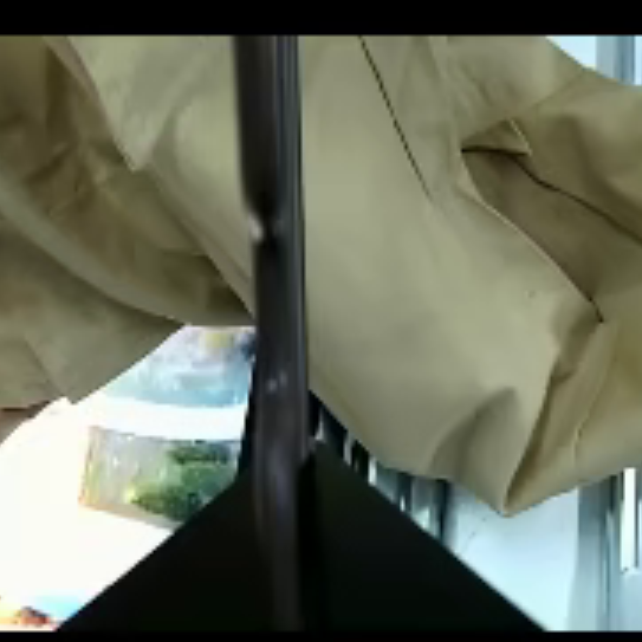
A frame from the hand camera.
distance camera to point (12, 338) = 14.8 inches
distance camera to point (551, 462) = 14.3 inches
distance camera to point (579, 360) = 15.2 inches
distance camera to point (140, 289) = 14.8 inches
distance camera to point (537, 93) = 16.4 inches
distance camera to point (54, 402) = 15.0 inches
